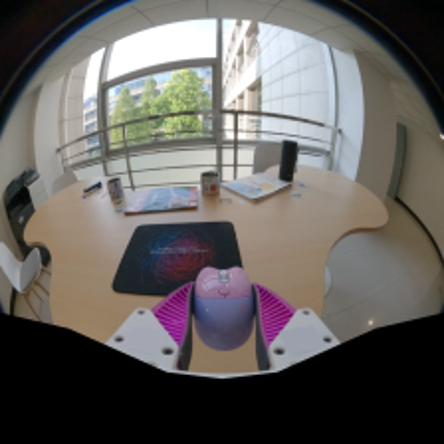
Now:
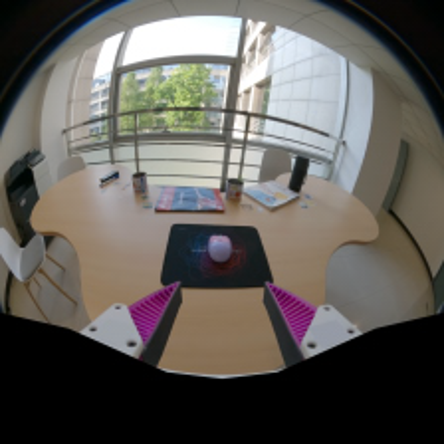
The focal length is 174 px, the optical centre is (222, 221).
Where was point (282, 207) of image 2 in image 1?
[268, 197]
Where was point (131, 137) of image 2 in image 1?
[122, 150]
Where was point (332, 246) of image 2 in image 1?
[332, 237]
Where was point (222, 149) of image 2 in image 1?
[214, 152]
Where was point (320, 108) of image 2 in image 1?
[311, 99]
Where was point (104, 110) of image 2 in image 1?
[93, 125]
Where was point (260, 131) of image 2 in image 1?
[249, 129]
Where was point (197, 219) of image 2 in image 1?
[165, 218]
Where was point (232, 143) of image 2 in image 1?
[223, 144]
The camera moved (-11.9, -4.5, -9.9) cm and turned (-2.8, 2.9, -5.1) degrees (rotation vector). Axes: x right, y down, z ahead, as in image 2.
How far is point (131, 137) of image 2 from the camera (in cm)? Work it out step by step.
In image 1: (122, 150)
Lens distortion: too large to triangulate
Depth: about 177.3 cm
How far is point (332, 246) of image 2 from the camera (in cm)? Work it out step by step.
In image 1: (332, 237)
Lens distortion: too large to triangulate
Depth: about 57.7 cm
